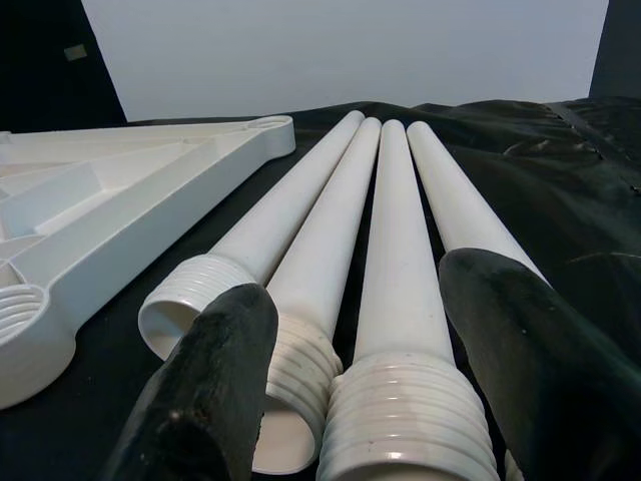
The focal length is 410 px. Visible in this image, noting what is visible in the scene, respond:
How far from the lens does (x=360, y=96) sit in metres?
0.646

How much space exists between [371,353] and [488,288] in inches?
2.35

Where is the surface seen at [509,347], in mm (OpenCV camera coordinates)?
(31, 19, 68)

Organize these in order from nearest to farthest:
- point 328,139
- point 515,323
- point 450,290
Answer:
point 515,323, point 450,290, point 328,139

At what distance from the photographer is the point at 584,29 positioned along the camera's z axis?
537 mm

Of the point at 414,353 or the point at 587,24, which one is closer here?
the point at 414,353

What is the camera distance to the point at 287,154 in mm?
459

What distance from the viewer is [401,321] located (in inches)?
5.45

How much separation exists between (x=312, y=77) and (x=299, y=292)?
0.567 meters

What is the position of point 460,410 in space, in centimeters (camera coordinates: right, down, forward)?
(3.5, 4.4, 10.1)

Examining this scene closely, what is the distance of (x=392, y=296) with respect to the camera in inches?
6.10

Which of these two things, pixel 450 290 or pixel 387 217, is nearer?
pixel 450 290

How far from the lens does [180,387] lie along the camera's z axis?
60 millimetres

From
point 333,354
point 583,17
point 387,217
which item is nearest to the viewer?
point 333,354

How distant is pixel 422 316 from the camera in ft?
0.461

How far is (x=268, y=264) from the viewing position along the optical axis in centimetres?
20.3

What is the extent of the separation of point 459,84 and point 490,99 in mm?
50

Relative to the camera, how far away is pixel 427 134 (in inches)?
14.99

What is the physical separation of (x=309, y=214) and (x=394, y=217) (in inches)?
2.08

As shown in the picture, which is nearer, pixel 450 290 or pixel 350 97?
pixel 450 290

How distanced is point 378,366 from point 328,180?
0.207 meters

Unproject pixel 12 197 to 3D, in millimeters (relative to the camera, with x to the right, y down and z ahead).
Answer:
(-255, -31, 332)

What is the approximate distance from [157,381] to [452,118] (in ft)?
1.702
